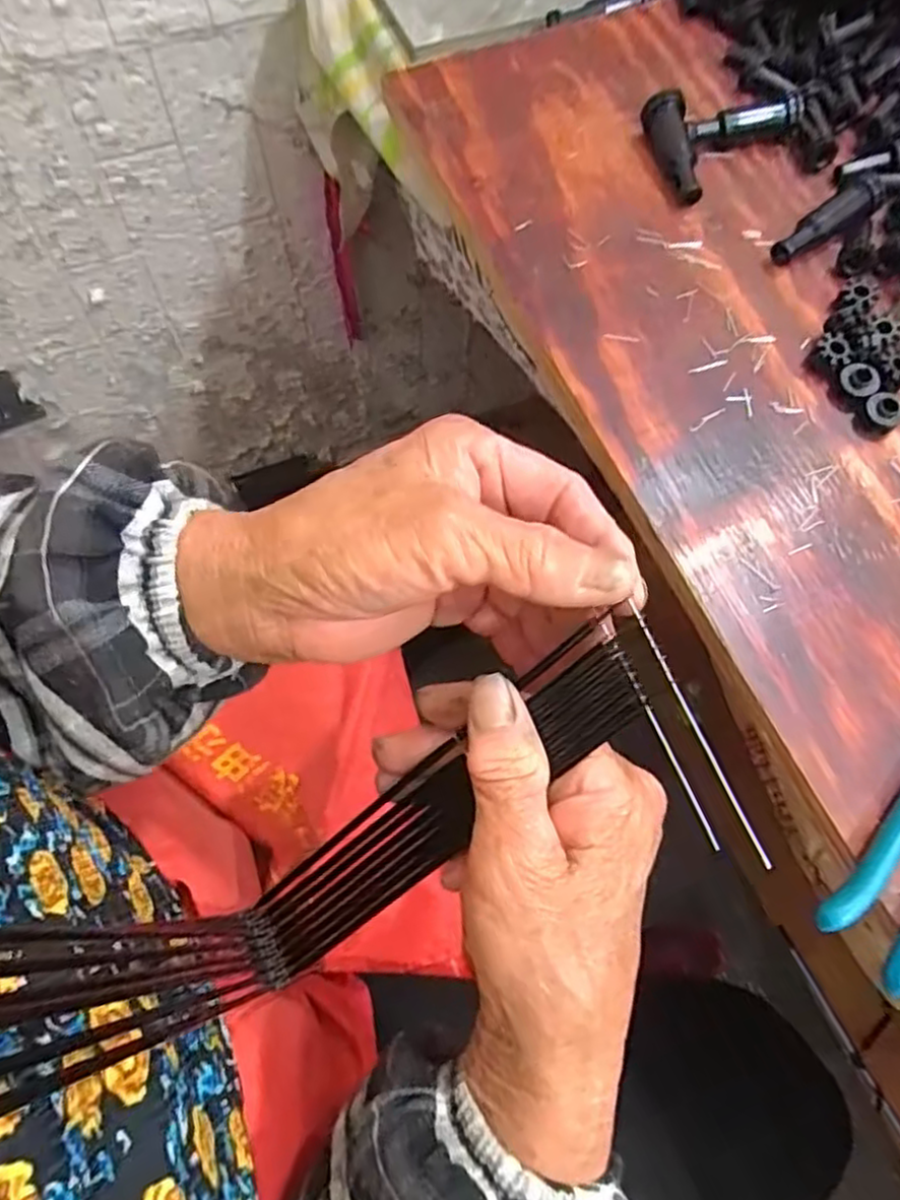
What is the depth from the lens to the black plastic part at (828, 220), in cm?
37.8
